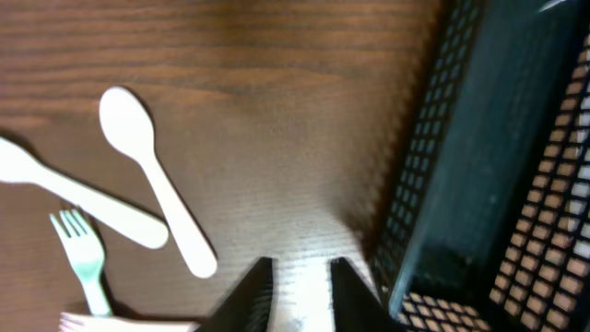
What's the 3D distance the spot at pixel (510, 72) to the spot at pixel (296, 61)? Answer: ~17.5 centimeters.
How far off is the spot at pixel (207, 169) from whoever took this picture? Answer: ~23.5 centimeters.
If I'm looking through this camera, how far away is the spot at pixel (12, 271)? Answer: ~23.2 centimeters.
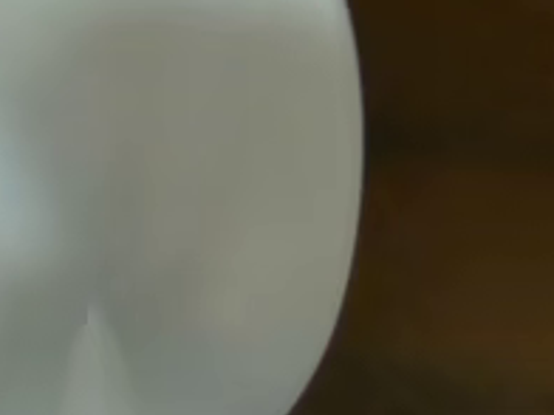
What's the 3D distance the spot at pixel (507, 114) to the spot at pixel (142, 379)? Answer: ~3.7 centimeters.
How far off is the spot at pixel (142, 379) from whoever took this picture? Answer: ~7.7 centimeters.
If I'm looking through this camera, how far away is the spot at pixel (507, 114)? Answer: ~8.1 centimeters.
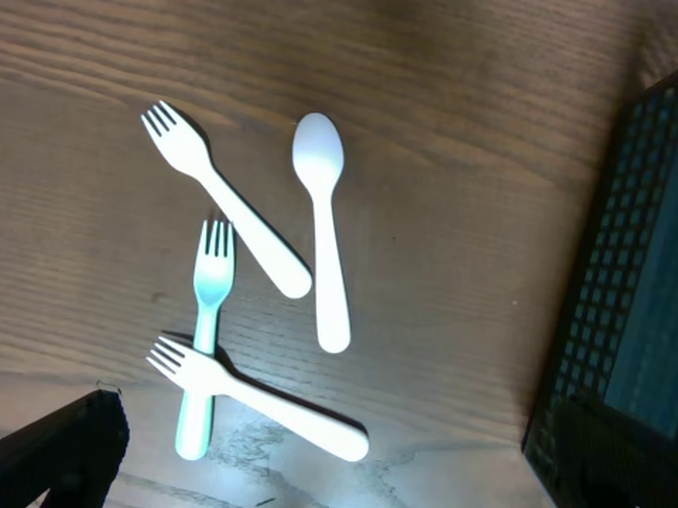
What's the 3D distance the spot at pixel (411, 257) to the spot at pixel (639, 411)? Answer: ~19.3 centimeters.
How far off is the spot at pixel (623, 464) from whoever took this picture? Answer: ~7.0 centimeters.
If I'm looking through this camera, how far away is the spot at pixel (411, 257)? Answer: ~31.6 centimeters.
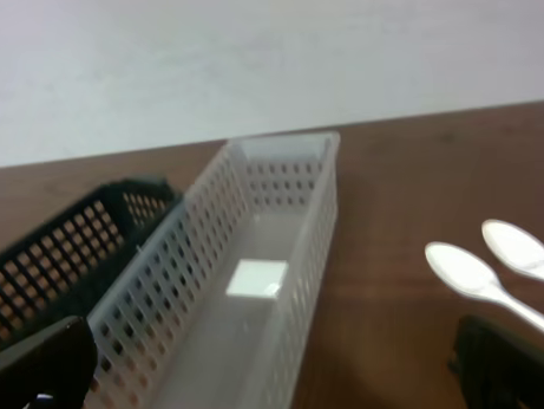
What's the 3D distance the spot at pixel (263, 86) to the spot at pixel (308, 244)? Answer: ~35.5 centimeters.
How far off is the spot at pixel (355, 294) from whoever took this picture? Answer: ~32.5 centimeters.
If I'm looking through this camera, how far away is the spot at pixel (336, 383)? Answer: ~26.5 centimeters.
